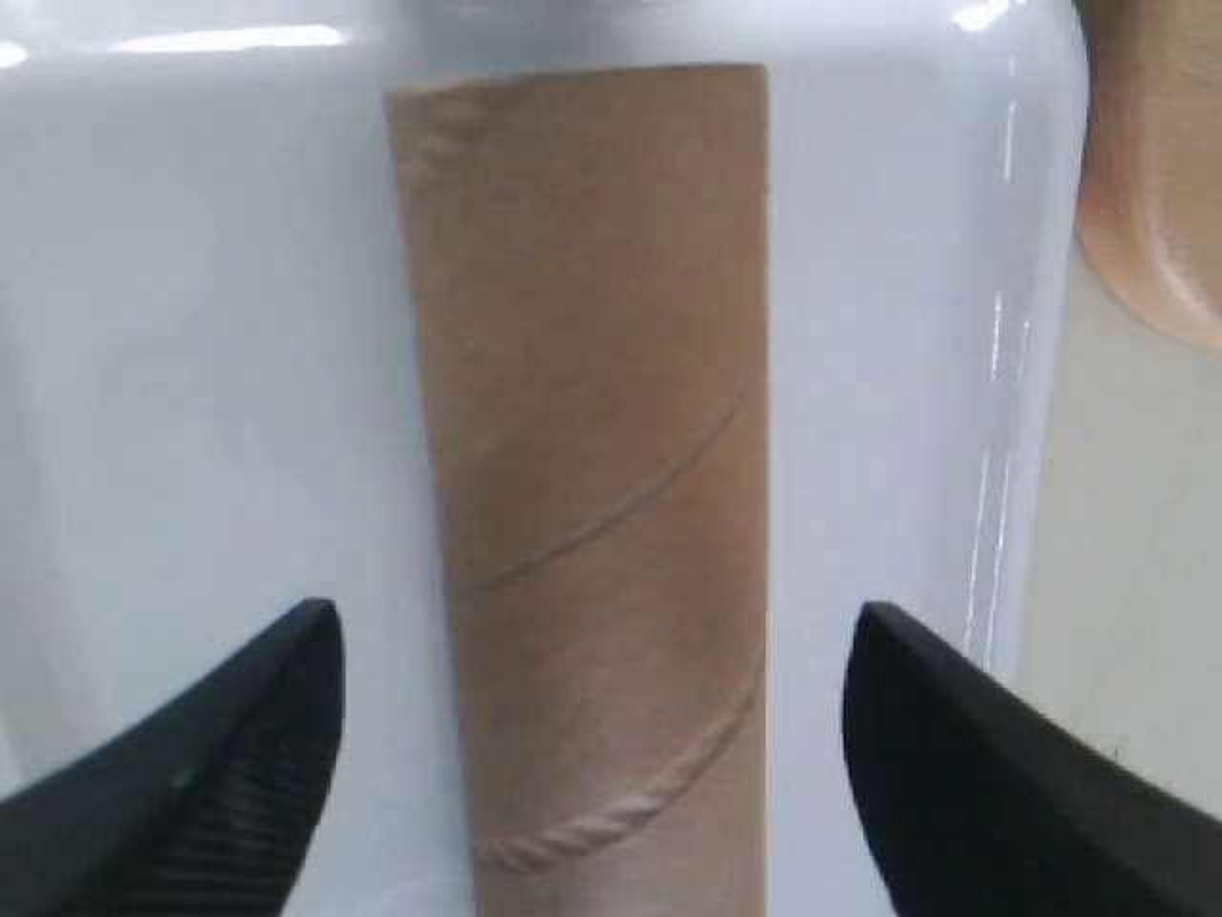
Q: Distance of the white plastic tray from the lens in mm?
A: 152
